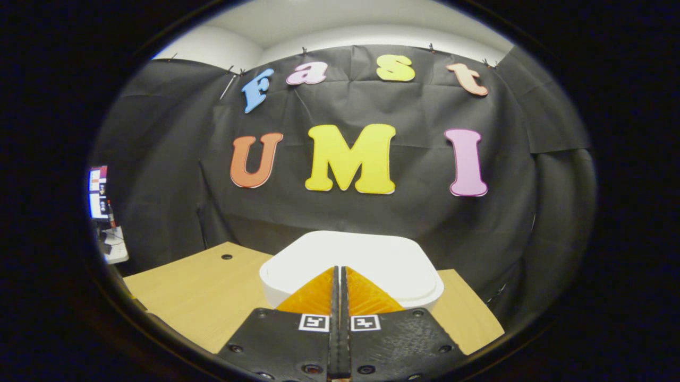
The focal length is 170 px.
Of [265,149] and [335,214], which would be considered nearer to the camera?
[335,214]

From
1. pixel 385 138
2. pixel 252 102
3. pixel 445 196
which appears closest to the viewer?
pixel 445 196

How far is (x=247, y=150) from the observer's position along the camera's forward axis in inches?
28.33

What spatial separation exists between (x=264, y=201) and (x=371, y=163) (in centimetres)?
48.1

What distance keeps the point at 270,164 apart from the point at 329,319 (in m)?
0.739

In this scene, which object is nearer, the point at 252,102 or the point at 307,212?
the point at 307,212

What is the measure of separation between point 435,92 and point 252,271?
1.153 meters

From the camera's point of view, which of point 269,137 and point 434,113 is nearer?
point 434,113

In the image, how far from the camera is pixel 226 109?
2.424 feet

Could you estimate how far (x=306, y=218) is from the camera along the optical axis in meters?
0.660

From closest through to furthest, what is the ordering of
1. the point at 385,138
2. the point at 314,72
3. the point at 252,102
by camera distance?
the point at 385,138 < the point at 314,72 < the point at 252,102

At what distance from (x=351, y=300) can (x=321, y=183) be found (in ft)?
1.896

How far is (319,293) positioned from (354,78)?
0.886 m

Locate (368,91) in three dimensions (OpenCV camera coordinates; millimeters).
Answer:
(117, -530, 605)

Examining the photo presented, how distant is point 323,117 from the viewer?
64.6 cm

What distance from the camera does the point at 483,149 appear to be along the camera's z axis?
46.6 cm

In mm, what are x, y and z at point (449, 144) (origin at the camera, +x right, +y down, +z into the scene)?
(406, -228, 521)

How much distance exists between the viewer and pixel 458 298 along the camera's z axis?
0.368m

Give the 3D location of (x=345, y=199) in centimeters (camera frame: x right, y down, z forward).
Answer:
(1.0, 0.9, 63.4)

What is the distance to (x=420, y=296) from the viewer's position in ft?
0.411

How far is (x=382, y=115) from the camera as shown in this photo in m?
0.593

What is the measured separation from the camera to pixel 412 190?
56.9cm

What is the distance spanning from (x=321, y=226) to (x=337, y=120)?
48.6 cm
